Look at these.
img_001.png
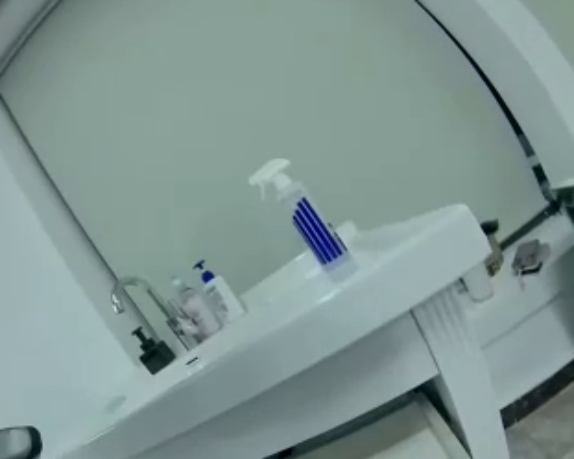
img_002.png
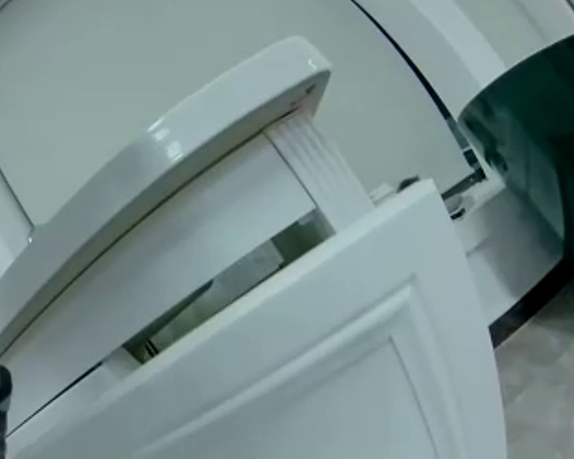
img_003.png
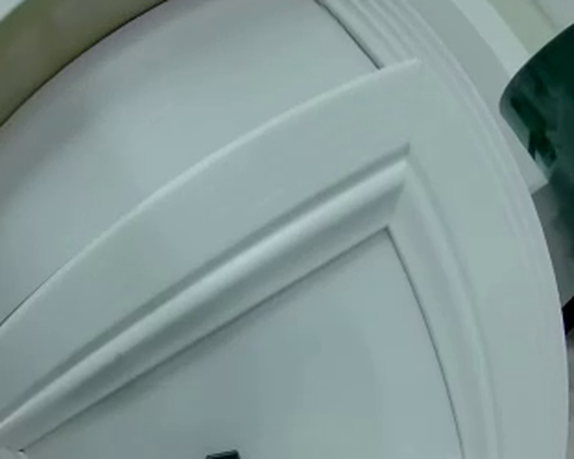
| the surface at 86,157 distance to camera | 10.5 cm |
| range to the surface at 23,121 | 10.3 cm |
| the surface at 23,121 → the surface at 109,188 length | 6.4 cm |
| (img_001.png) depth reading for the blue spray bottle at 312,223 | 54.7 cm |
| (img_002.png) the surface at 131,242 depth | 25.1 cm |
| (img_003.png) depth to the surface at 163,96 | 11.3 cm |
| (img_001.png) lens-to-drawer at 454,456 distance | 21.5 cm |
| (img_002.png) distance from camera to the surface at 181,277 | 25.4 cm |
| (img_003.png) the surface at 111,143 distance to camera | 10.8 cm |
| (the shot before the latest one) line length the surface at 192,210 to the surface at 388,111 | 98.0 cm |
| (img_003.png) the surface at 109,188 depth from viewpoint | 10.5 cm |
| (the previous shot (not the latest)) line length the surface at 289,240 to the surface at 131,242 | 16.0 cm |
